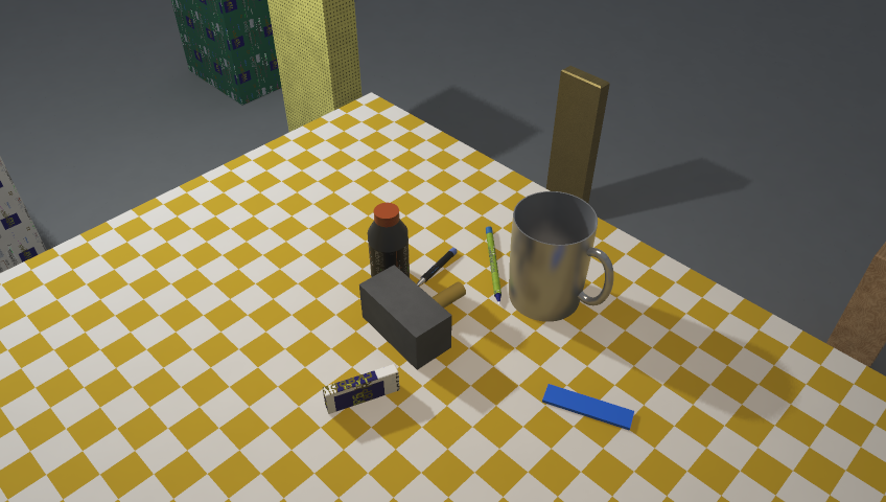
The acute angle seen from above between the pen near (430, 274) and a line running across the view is 54°.
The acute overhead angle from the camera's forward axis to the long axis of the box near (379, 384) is 67°.
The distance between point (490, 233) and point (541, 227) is 10.4 cm.
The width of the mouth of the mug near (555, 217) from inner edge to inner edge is 9.2 cm.
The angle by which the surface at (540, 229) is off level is 89°.
